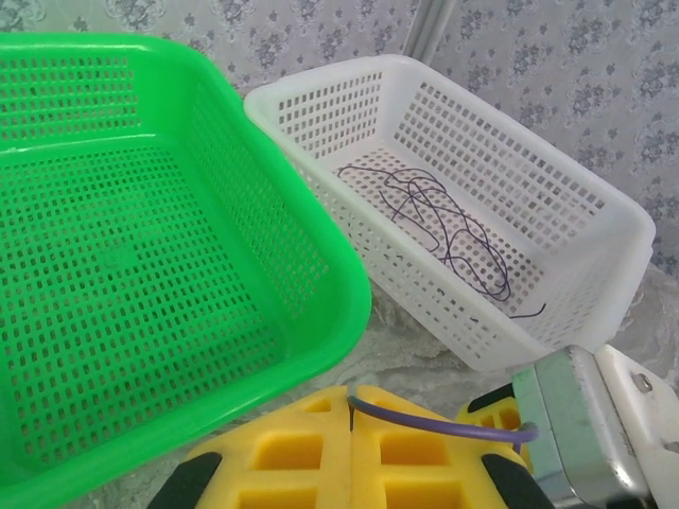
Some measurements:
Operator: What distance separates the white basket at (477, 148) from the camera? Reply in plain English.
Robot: The distance from the camera to the white basket at (477, 148) is 49.2 centimetres.
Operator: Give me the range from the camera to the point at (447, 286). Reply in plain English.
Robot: Measured from the camera, the point at (447, 286) is 28.7 centimetres away.
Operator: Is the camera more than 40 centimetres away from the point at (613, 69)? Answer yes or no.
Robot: Yes
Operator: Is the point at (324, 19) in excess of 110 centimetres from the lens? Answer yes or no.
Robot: No
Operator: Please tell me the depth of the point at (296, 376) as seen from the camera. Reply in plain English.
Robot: From the viewpoint of this photo, the point at (296, 376) is 22.2 centimetres away.
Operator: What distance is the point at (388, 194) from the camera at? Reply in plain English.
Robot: From the lens, the point at (388, 194) is about 48.6 centimetres away.
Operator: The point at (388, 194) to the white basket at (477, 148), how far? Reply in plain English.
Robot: distance from the point at (388, 194) to the white basket at (477, 148) is roughly 12.0 centimetres
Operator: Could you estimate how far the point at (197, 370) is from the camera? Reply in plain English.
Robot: From the viewpoint of this photo, the point at (197, 370) is 30.6 centimetres away.
